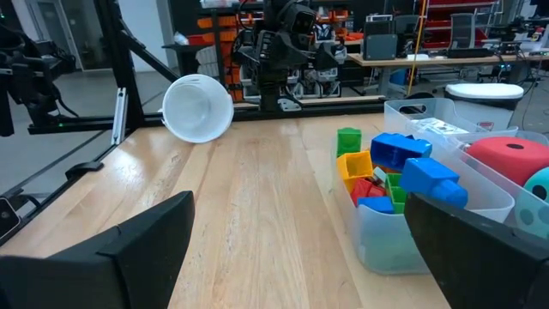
fingertips → the green block near [349, 134]: 12.0 inches
the small blue block near [378, 202] lateral offset from jaws: right: 3.8 inches
tool tip to the small blue block near [378, 202] along axis: 6.2 inches
